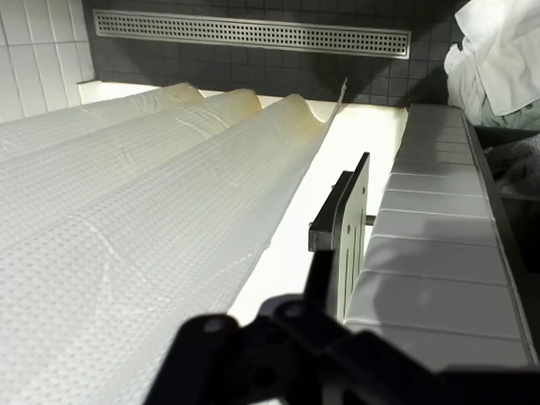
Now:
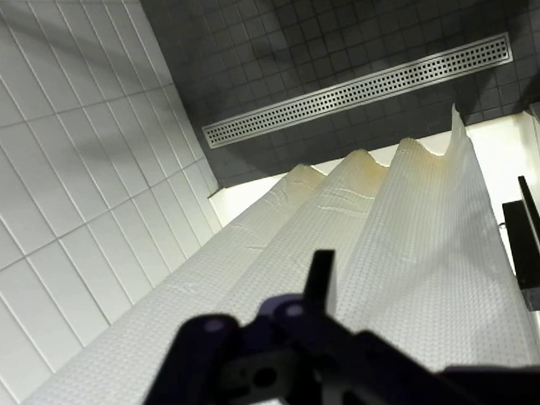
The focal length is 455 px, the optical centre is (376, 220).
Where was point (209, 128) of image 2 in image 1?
[102, 13]
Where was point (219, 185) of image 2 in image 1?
[95, 76]
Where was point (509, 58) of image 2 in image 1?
[406, 55]
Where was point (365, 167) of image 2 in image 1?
[245, 104]
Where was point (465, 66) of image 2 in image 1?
[367, 47]
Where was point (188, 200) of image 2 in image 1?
[52, 76]
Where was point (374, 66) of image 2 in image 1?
[286, 15]
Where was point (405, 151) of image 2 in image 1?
[285, 103]
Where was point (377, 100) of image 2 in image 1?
[278, 49]
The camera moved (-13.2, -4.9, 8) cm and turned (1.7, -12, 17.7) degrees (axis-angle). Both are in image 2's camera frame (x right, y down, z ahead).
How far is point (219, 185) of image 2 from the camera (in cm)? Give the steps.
Same point in image 1: (95, 76)
Lens distortion: small
With the camera's turn undone = (95, 76) rotated by (-1.7, 12, -17.7) degrees = (189, 173)
Parallax in x = 189 − 219 = -30 px
Pixels from centre = 189 − 376 = -187 px
Depth = (focal length × move right − pixels from centre × move ahead) ÷ parallax = (455 × (-13.2) − (-187) × 8) ÷ (-30) = (-6006 − (-1496)) ÷ (-30) = -4510 ÷ (-30) = 150.3 cm
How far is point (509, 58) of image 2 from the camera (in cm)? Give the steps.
Same point in image 1: (406, 55)
Lens distortion: small
With the camera's turn undone = (406, 55) rotated by (-1.7, 12, -17.7) degrees = (451, 50)
Parallax in x = 451 − 509 = -58 px
Pixels from centre = 451 − 376 = 75 px
Depth = (focal length × move right − pixels from centre × move ahead) ÷ parallax = (455 × (-13.2) − 75 × 8) ÷ (-58) = (-6006 − 600) ÷ (-58) = -6606 ÷ (-58) = 113.9 cm
